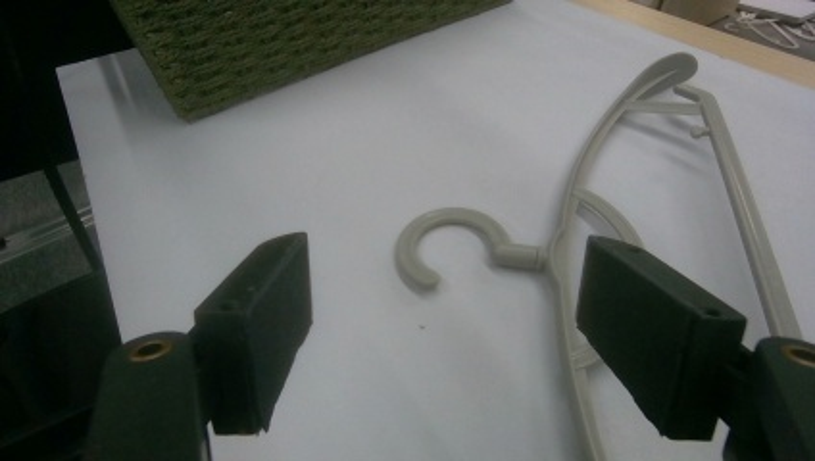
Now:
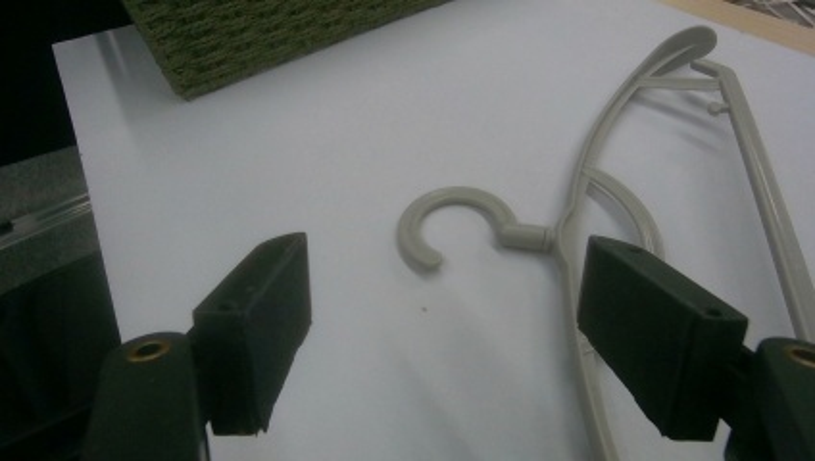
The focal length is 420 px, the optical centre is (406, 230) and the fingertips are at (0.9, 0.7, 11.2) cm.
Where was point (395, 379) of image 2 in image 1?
[393, 394]
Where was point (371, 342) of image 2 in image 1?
[370, 359]
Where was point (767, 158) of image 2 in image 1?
[746, 179]
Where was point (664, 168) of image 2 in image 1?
[650, 188]
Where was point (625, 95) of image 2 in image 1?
[612, 118]
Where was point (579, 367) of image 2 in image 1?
[571, 382]
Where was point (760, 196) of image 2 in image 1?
[739, 213]
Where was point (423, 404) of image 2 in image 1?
[421, 417]
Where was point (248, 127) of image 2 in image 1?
[249, 149]
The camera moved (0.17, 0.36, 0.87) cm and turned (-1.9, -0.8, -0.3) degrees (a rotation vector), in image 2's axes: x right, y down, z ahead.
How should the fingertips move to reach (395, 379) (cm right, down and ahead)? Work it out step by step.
In image 1: (393, 394)
Lens distortion: small
With the camera's turn undone = (393, 394) rotated by (1.9, 0.8, 0.3) degrees = (398, 378)
Parallax in x = 398 - 395 = 3 px, too small to triangulate
Depth ≈ 18.6 cm
Right of the camera = (x - centre x) × depth / focal length = (395 - 406) × 18.6 / 420 = -0.5 cm
Down from the camera = (y - centre y) × depth / focal length = (379 - 230) × 18.6 / 420 = 6.6 cm
From the fingertips = (right, down, depth) - fingertips = (-0.5, 6.6, 18.6) - (0.9, 0.7, 11.2) = (-1.4, 5.9, 7.4) cm
Would closing now pinch that exact spot? no
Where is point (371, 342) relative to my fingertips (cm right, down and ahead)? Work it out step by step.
In image 1: (370, 359)
Lens distortion: small
With the camera's turn undone = (370, 359) rotated by (1.9, 0.8, 0.3) degrees = (376, 344)
Parallax in x = 376 - 371 = 5 px, too small to triangulate
Depth ≈ 19.8 cm
Right of the camera = (x - centre x) × depth / focal length = (371 - 406) × 19.8 / 420 = -1.6 cm
Down from the camera = (y - centre y) × depth / focal length = (342 - 230) × 19.8 / 420 = 5.3 cm
From the fingertips = (right, down, depth) - fingertips = (-1.6, 5.3, 19.8) - (0.9, 0.7, 11.2) = (-2.5, 4.6, 8.6) cm
Would closing now pinch that exact spot? no
